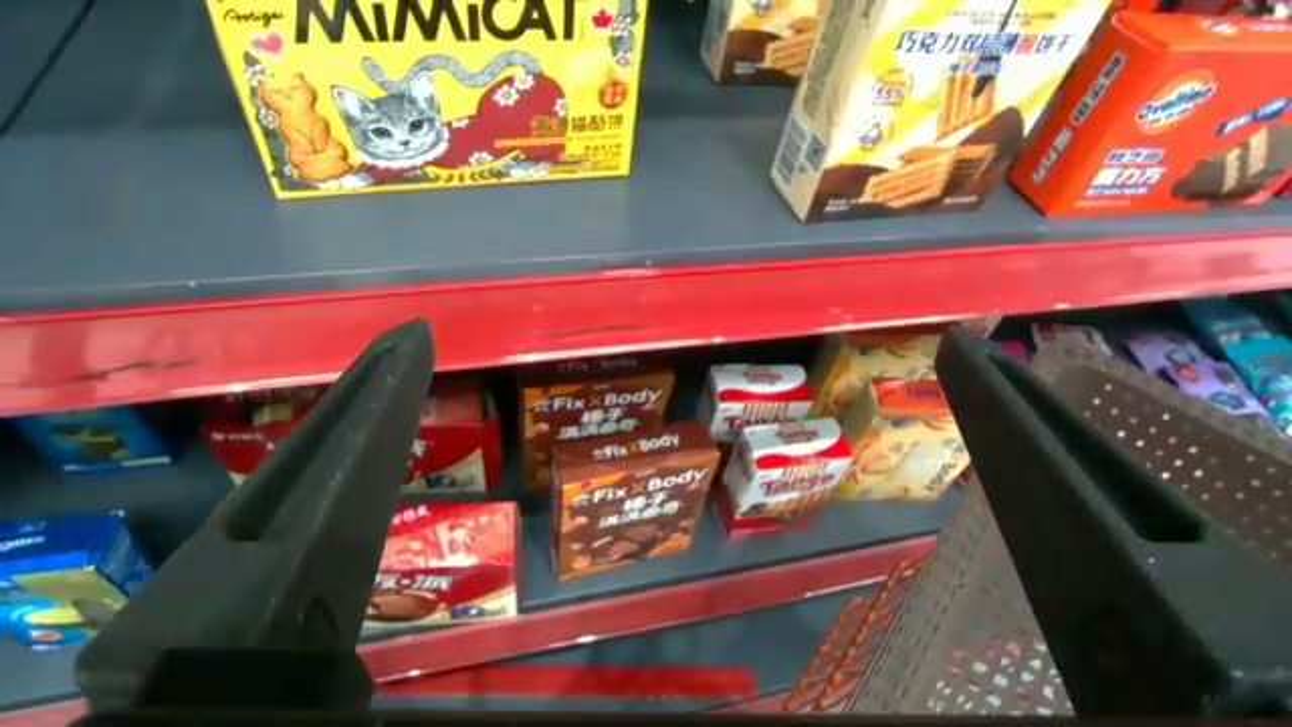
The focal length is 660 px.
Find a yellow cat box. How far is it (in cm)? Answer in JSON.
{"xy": [435, 83], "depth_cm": 30.3}
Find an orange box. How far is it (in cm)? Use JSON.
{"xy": [1181, 101], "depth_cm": 36.5}
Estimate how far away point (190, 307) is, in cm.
27.2
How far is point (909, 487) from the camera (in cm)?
85.6
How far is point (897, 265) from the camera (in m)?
0.381
